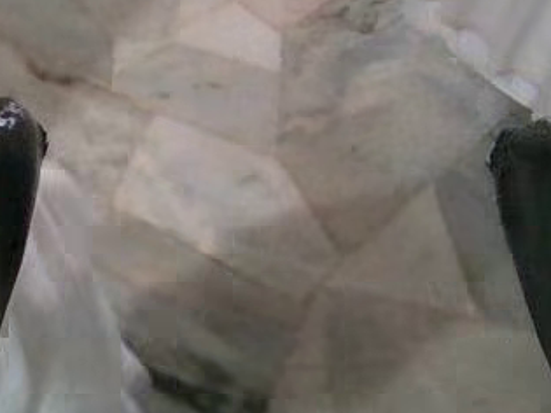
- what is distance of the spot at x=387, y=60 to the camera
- 979 millimetres
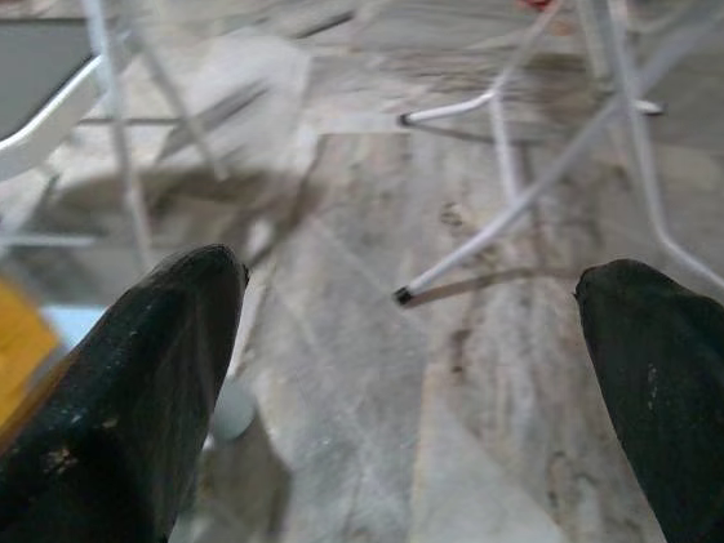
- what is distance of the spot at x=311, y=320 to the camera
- 918 millimetres
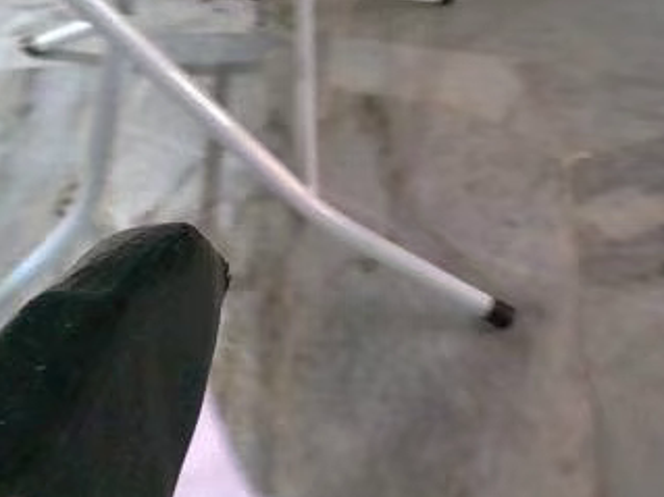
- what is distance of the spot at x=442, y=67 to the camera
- 1117 millimetres
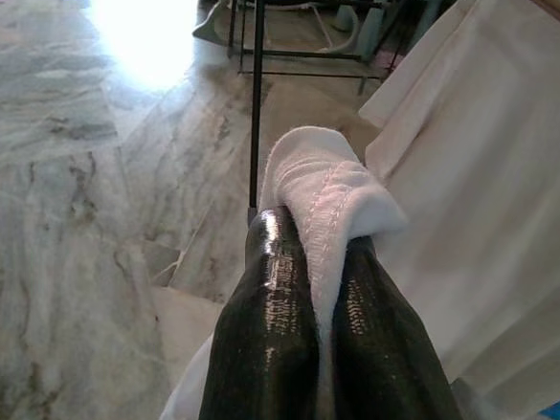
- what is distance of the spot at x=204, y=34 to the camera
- 1354 millimetres
